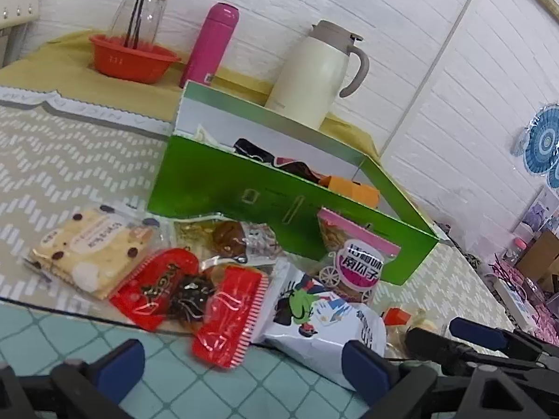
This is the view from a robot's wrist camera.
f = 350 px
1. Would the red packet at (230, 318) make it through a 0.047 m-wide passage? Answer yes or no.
yes
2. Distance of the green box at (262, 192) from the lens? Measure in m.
Roughly 0.268 m.
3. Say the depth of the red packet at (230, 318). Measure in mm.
It's roughly 198 mm from the lens.
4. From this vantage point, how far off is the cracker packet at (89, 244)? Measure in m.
I'd estimate 0.196 m.
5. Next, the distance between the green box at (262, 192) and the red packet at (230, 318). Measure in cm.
~11.3 cm
